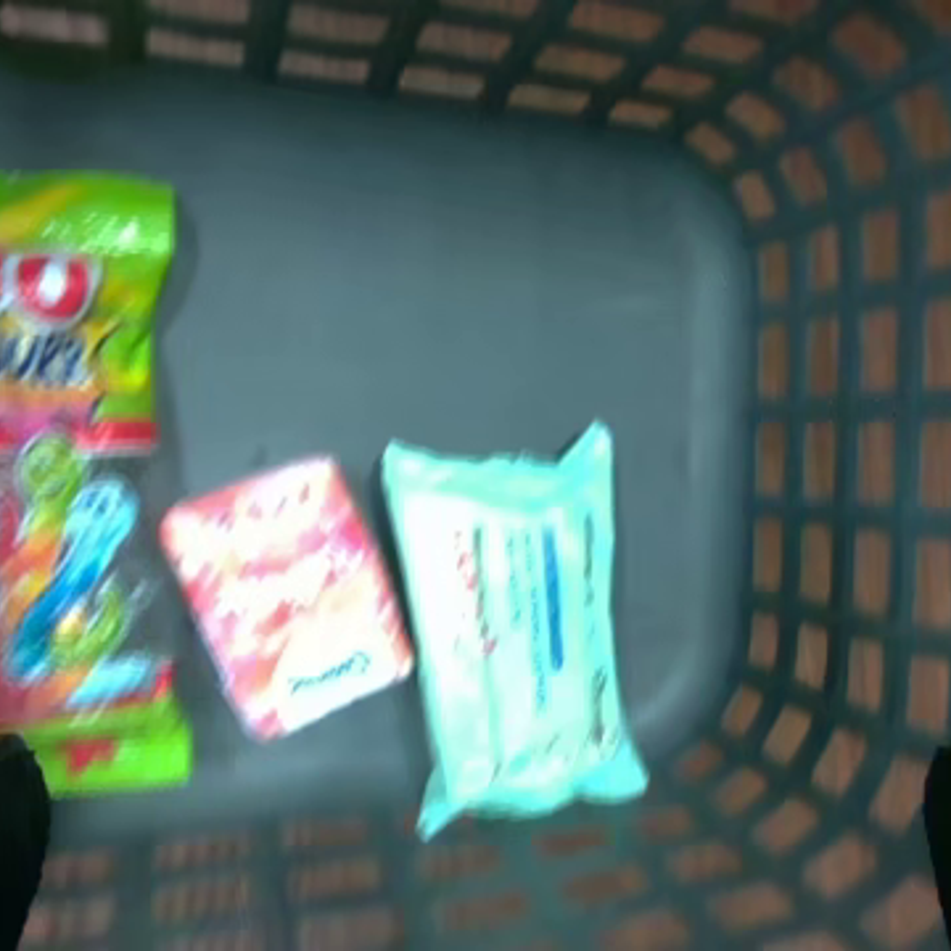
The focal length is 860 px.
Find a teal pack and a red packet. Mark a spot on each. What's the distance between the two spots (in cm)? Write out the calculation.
Teal pack: pixel (503, 519), depth ≈ 27.6 cm
Red packet: pixel (268, 545), depth ≈ 25.3 cm
Gap in the image plane ≈ 7.0 cm
Depth gap = 27.6 − 25.3 = 2.3 cm
Total distance = √(gap in the image plane² + depth gap²) = √(7.0² + 2.3²) = 7.4 cm
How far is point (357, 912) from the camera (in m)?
0.227
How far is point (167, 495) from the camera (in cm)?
25.8
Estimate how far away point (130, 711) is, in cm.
24.8
